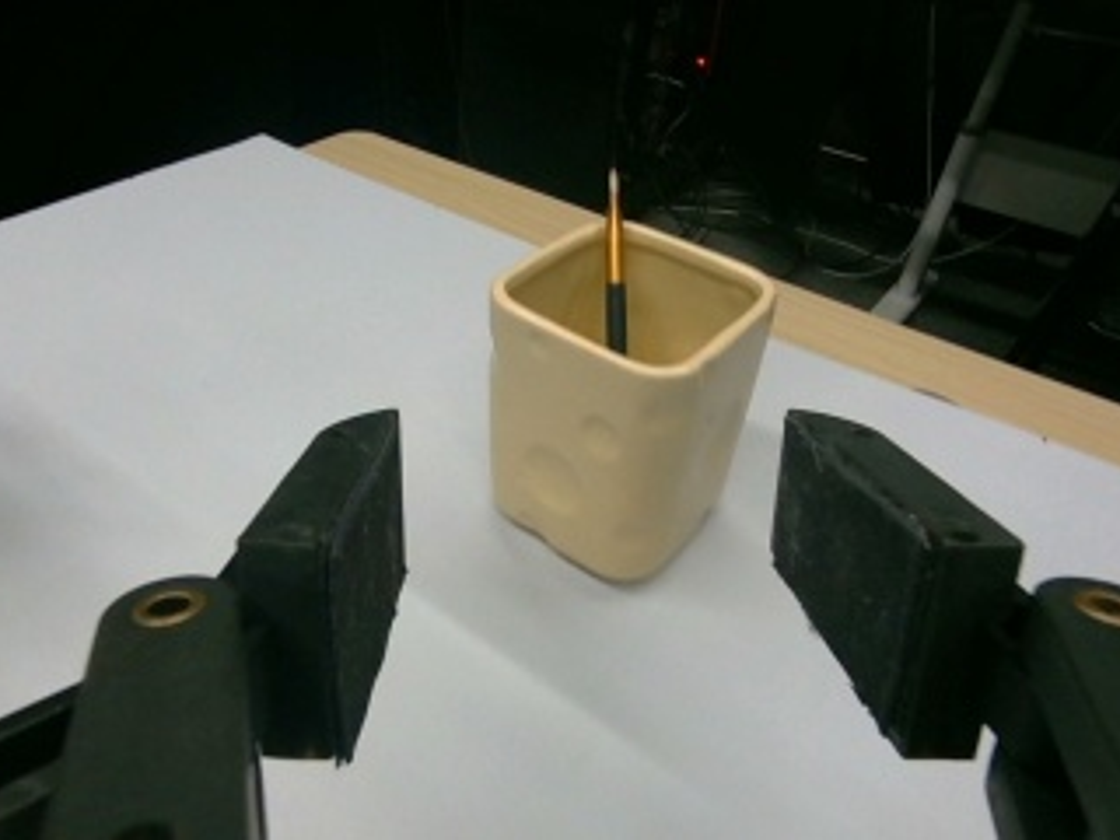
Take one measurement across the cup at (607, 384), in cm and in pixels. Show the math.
Physical size ≈ 12.9 cm
Edges: (556, 550), (656, 232)
Size in pixels = √((656 − 556)² + (550 − 232)²) = 333 px
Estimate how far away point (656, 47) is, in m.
1.837
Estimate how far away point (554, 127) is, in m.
1.600
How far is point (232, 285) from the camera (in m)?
0.460
